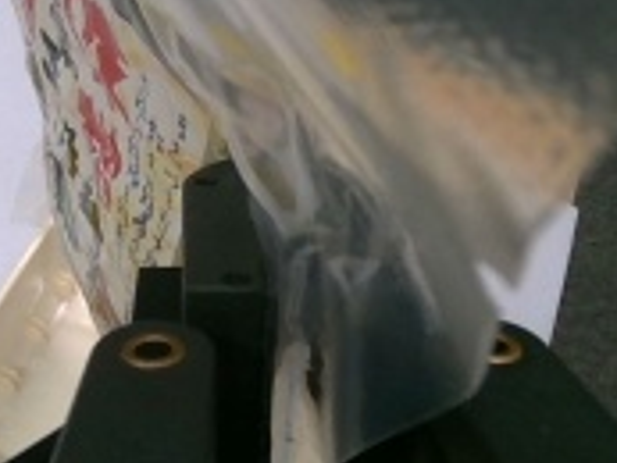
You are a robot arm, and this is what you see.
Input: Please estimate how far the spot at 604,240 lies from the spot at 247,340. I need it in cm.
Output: Around 125.1 cm
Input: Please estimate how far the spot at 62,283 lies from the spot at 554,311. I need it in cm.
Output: Around 24.4 cm
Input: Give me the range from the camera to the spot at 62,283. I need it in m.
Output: Around 0.348 m
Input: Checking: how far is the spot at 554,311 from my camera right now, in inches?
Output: Around 16.2 in
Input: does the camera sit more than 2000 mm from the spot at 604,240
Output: No
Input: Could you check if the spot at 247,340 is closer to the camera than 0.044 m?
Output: No
